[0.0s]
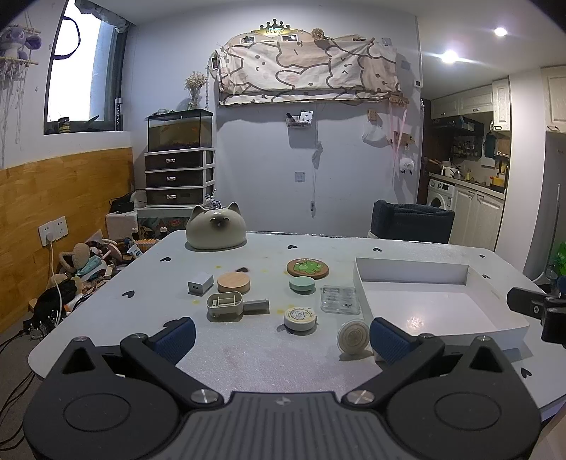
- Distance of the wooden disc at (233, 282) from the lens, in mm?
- 523 millimeters
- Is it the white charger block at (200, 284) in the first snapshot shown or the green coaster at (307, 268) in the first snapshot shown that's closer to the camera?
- the white charger block
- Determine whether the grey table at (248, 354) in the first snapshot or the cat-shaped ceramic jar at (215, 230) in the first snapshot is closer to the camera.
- the grey table
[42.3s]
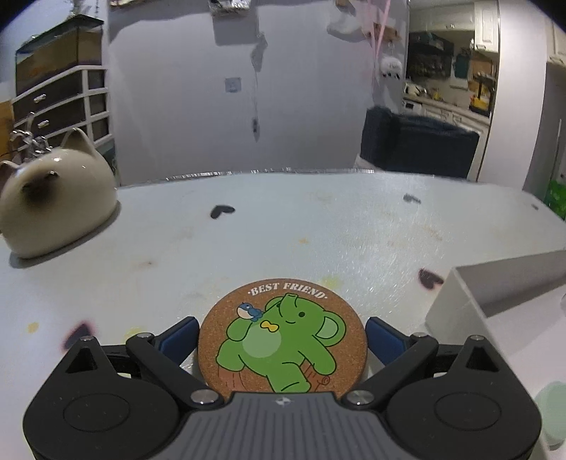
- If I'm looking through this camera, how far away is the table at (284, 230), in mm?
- 258 millimeters
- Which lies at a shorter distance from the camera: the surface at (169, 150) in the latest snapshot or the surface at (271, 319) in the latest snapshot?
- the surface at (271, 319) in the latest snapshot
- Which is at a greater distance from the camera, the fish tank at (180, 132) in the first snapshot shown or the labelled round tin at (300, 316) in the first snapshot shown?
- the fish tank
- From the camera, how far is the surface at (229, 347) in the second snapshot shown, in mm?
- 122 millimeters
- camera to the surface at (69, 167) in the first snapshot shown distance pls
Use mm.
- 845 millimeters
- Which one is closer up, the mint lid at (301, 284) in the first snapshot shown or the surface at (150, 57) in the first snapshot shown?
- the mint lid at (301, 284) in the first snapshot shown
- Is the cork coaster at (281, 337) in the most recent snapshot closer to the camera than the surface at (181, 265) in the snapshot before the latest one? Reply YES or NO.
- YES
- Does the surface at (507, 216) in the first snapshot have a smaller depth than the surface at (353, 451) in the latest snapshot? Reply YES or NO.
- NO
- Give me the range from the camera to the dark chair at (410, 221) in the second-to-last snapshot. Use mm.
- 952 millimeters
